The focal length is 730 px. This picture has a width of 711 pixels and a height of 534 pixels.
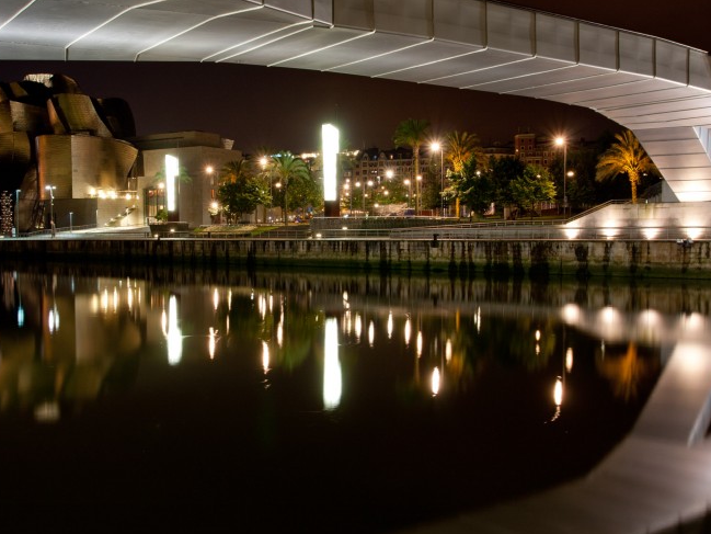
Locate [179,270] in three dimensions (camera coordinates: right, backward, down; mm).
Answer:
(-10187, -41554, 188)

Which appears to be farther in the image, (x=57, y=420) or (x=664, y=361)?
(x=664, y=361)

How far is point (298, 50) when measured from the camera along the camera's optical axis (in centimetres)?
1549

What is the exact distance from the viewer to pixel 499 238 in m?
33.8

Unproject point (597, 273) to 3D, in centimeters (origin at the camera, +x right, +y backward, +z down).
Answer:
(967, -3023, 27)

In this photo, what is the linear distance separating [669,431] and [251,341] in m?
9.10

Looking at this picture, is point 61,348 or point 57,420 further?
point 61,348

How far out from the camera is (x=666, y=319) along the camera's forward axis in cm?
1923

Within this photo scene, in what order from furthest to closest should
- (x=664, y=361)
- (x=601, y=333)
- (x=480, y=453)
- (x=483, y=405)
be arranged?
(x=601, y=333)
(x=664, y=361)
(x=483, y=405)
(x=480, y=453)

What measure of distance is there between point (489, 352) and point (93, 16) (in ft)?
30.3

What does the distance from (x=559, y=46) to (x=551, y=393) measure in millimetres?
9897

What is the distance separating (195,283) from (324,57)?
18407mm

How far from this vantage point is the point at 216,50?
15.0 m

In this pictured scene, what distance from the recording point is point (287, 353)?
14.0 meters

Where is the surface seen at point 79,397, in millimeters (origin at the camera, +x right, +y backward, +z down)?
(-3956, -10190, 1869)

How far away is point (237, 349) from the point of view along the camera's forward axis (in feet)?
48.0

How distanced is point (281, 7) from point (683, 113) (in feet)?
71.3

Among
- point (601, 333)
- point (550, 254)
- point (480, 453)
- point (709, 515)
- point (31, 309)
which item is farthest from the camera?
point (550, 254)

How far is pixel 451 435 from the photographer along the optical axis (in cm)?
834

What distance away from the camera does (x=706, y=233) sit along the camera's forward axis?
31.2 m

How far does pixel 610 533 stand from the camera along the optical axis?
5.64m

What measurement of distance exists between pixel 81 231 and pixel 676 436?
70.2 metres

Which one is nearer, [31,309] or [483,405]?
[483,405]
